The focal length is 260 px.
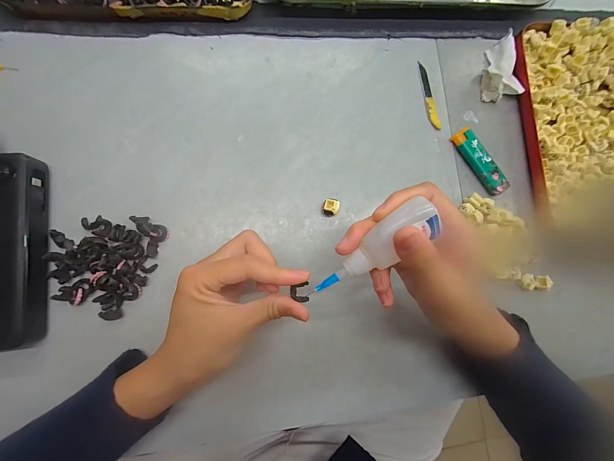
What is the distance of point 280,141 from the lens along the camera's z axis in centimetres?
26.8

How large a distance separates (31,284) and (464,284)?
0.327 m

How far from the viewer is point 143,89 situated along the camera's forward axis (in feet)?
0.842

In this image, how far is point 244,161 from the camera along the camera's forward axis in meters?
0.261

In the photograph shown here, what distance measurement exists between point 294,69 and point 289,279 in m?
0.232

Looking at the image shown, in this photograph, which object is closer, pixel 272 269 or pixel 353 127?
pixel 272 269

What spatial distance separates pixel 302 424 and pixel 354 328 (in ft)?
0.313

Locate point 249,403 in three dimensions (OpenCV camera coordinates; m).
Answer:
(-0.052, 0.156, 0.232)

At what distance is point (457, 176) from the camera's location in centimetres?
28.4

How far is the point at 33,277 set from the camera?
0.689 feet

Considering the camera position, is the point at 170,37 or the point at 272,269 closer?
the point at 272,269

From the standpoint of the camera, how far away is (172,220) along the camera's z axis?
0.799 ft

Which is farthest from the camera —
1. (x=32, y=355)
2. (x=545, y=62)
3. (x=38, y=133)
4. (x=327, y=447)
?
(x=327, y=447)

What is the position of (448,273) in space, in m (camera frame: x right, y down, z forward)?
(0.090, 0.027, 0.165)

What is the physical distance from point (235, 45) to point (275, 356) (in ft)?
1.046

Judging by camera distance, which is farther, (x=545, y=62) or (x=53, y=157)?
(x=545, y=62)

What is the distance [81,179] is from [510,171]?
444 millimetres

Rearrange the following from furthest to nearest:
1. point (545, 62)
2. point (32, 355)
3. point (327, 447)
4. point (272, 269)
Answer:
point (327, 447)
point (545, 62)
point (32, 355)
point (272, 269)

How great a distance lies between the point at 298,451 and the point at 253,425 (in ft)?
0.700

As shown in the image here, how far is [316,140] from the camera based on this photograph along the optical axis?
27.2 centimetres

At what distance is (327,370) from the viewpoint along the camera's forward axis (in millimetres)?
241

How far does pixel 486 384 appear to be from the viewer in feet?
0.807

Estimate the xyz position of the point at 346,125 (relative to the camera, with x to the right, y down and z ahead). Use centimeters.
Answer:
(4.3, -11.3, 27.8)
